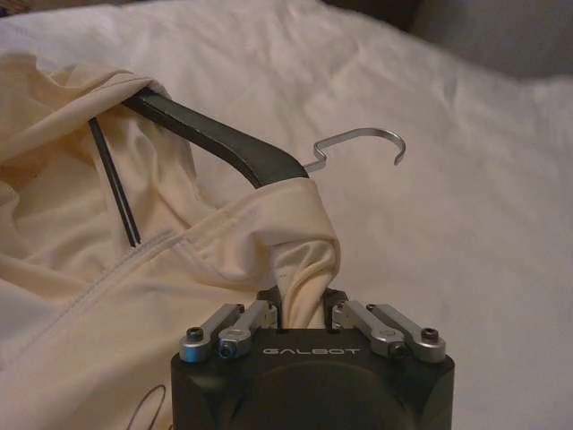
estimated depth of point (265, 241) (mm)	217
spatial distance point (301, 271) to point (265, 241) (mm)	31
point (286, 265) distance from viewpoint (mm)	207
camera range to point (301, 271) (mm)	202
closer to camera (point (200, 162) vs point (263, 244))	point (263, 244)
